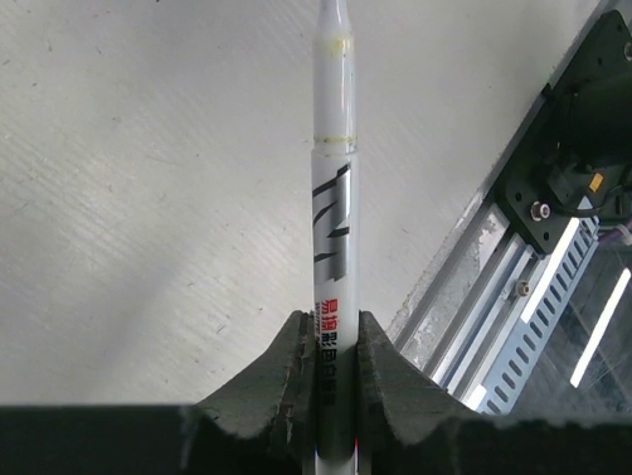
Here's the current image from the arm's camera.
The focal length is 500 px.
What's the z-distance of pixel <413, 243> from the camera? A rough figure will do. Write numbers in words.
two hundred eighty-five millimetres

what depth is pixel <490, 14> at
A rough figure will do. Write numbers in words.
three hundred sixteen millimetres

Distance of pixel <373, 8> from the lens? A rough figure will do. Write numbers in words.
two hundred seventy-one millimetres

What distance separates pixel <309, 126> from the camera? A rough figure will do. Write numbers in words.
two hundred fifty-two millimetres

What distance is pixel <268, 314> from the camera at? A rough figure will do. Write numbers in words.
two hundred forty millimetres

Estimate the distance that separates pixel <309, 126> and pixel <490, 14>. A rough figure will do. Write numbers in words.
one hundred fifty-seven millimetres

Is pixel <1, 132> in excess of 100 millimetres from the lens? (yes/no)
yes

